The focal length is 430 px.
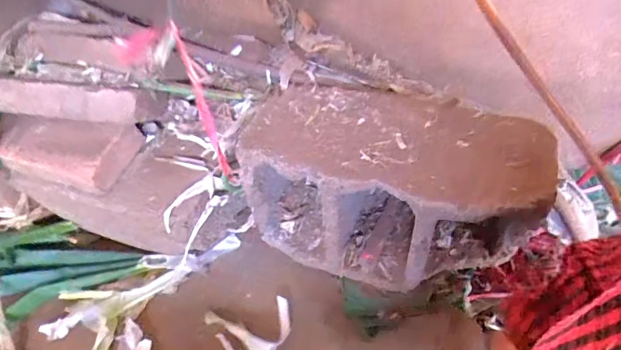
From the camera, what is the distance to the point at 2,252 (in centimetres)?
74.3

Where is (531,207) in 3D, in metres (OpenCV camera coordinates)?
(0.237, 0.034, 0.459)

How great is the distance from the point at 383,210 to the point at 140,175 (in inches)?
14.98

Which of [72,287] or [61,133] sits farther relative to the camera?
[72,287]

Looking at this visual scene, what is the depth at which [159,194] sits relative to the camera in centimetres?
62.3

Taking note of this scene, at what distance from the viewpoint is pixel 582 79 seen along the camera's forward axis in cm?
63.0

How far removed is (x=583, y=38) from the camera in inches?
23.66

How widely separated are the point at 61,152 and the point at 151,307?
0.914ft

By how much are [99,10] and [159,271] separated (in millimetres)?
447

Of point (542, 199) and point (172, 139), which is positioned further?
point (172, 139)

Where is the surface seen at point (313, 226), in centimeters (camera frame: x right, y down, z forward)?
(0.5, 8.1, 67.3)

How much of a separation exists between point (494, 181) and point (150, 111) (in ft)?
1.556

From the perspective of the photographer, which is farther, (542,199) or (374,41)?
(374,41)

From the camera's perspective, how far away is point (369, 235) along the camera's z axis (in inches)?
25.83

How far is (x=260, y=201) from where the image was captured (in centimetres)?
61.2

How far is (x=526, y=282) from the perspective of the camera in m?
0.808

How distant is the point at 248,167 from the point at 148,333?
1.067 ft

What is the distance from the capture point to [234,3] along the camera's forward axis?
0.665 meters

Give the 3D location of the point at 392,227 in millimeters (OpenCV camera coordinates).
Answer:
(128, 82, 670)

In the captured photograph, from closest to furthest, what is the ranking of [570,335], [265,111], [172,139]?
[570,335]
[265,111]
[172,139]

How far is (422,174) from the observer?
497mm

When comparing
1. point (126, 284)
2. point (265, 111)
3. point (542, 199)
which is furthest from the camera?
point (126, 284)

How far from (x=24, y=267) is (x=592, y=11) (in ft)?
3.168
